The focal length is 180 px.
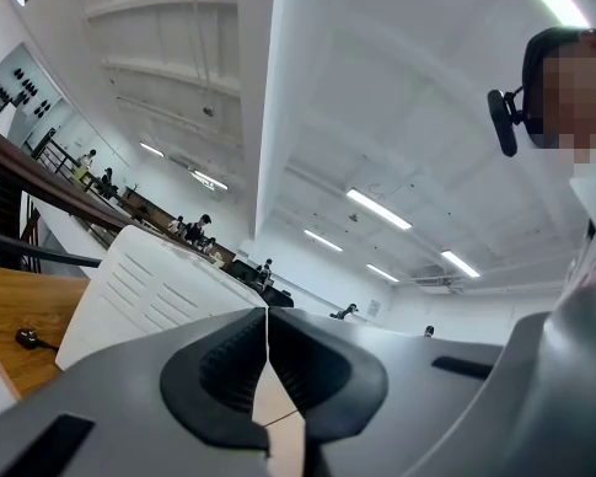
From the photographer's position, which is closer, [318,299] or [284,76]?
[284,76]

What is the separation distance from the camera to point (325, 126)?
9.314 ft

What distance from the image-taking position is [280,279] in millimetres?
5577

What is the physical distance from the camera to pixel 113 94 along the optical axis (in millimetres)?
2780

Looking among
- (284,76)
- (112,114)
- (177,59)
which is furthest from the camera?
(112,114)

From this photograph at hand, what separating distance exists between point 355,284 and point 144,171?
8.104 m

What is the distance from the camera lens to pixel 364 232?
17.620 ft

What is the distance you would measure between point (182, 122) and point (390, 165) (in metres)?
4.784

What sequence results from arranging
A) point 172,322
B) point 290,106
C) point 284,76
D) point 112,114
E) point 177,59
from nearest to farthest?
point 172,322 < point 284,76 < point 290,106 < point 177,59 < point 112,114

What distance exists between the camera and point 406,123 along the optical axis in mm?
2266

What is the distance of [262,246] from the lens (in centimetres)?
563.1

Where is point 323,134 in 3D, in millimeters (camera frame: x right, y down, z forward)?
(505, -1822, 3017)

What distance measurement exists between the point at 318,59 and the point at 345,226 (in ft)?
14.191

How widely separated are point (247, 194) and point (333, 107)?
194.5 centimetres

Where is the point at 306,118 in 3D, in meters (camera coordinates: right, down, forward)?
(0.204, -2.030, 2.812)

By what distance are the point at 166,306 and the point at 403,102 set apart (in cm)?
307.0

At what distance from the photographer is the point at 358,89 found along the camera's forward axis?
208.0 centimetres

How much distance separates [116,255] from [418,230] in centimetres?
526.5

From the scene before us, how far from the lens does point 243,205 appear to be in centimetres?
558.6

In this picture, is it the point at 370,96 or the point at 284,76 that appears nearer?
the point at 284,76

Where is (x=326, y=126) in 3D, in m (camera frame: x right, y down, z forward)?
(0.530, -1.879, 2.831)

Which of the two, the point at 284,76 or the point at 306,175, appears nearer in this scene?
the point at 284,76

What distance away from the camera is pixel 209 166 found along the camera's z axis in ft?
16.768
